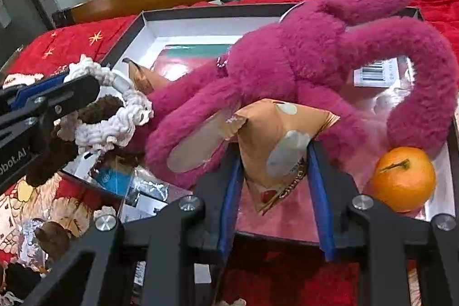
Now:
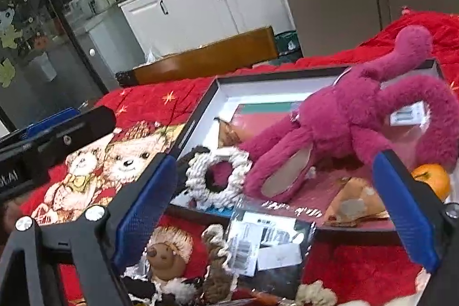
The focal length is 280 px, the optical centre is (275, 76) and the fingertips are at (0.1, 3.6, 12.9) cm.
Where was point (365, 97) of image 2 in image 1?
[322, 39]
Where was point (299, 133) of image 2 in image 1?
[222, 85]
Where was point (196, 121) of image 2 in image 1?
[112, 64]
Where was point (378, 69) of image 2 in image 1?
[344, 5]
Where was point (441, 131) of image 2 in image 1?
[430, 101]
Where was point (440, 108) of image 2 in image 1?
[433, 69]
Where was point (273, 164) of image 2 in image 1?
[181, 127]
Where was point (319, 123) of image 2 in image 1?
[251, 72]
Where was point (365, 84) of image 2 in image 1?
[324, 23]
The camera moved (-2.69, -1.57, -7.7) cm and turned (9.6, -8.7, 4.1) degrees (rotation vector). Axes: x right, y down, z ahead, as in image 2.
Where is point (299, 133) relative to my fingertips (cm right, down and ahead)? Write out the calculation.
Same point in image 1: (222, 85)
Lens distortion: small
With the camera's turn undone = (222, 85) rotated by (-9.6, 8.7, -4.1) degrees = (267, 134)
Disparity in x = 267 - 299 = -32 px
Pixels from centre = 267 - 275 = -8 px
Depth = (focal length · move right - pixels from centre · move ahead) / disparity = (280 · (-2.69) - (-8) · (-7.7)) / (-32) = (-753.2 - 61.6) / (-32) = -814.8 / (-32) = 25.5 cm
Right of the camera = (x - centre x) · depth / focal length = (299 - 275) · 25.5 / 280 = 2.2 cm
Down from the camera = (y - centre y) · depth / focal length = (133 - 76) · 25.5 / 280 = 5.2 cm
Offset = (right, down, depth) - fingertips = (2.2, 5.2, 25.5) - (0.1, 3.6, 12.9) = (2.1, 1.6, 12.6) cm
Between the fingers? no
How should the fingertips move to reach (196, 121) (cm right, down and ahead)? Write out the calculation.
Same point in image 1: (112, 64)
Lens distortion: too large to triangulate
Depth ≈ 36.5 cm
Right of the camera ≈ -10.7 cm
Down from the camera ≈ 6.0 cm
Offset = (right, down, depth) - fingertips = (-10.7, 6.0, 36.5) - (0.1, 3.6, 12.9) = (-10.8, 2.4, 23.6) cm
Between the fingers? no
